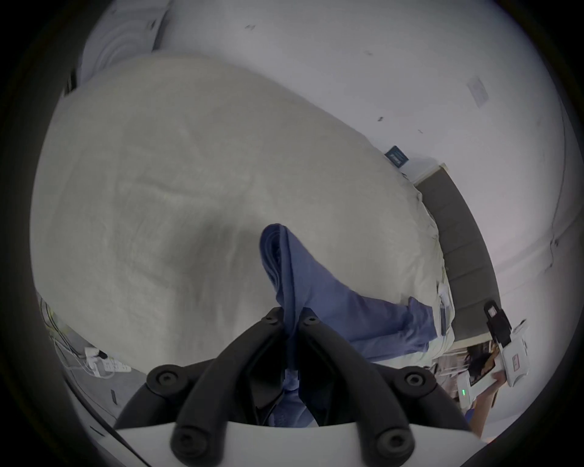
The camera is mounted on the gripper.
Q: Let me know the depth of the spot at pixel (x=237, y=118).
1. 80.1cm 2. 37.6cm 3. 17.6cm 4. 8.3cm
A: 2
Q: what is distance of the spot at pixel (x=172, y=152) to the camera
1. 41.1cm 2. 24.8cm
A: 2
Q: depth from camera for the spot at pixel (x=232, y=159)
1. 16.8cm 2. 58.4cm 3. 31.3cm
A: 3
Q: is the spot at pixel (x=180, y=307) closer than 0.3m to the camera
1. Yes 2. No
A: 1
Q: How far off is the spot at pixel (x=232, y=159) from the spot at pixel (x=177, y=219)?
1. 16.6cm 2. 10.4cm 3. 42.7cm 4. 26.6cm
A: 1
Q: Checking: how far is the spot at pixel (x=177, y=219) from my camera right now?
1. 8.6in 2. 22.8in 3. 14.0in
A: 1
